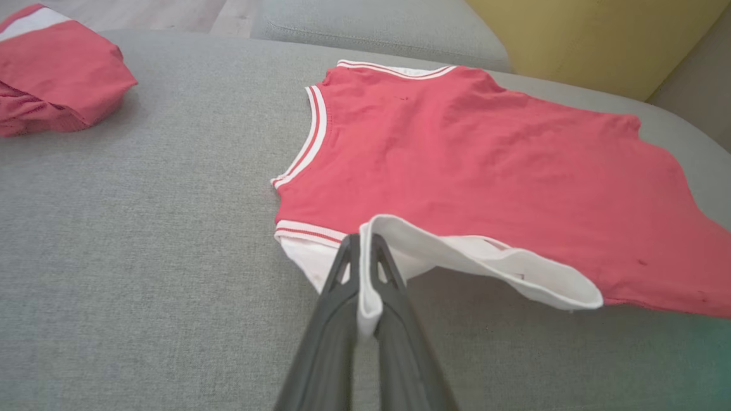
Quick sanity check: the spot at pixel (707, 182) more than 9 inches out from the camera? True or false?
True.
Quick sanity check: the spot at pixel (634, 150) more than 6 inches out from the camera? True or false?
True.
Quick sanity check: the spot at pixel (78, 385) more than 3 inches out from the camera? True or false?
True.
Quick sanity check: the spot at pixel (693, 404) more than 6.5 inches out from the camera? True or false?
True.
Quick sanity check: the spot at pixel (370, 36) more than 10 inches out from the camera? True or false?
True.
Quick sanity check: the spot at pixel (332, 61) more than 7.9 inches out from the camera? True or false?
True.
